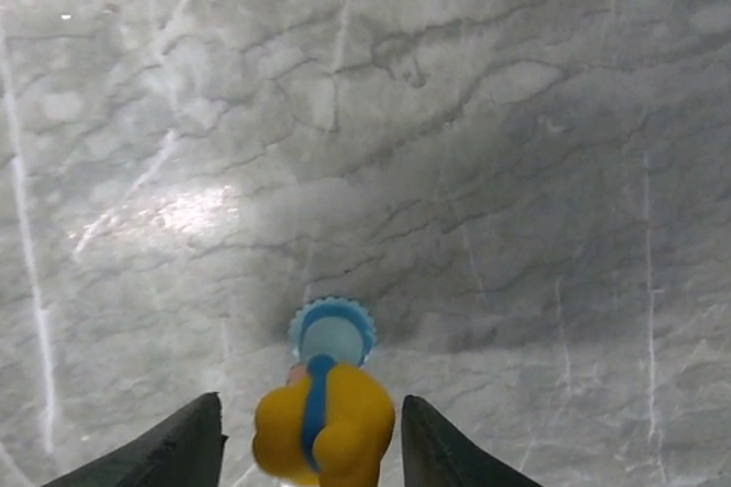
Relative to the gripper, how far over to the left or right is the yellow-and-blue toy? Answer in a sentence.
For the fingers to line up with the yellow-and-blue toy, the hand should shift 0.4 centimeters to the right.
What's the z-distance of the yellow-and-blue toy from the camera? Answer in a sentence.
Along the camera's viewing axis, the yellow-and-blue toy is 12.4 centimeters out.
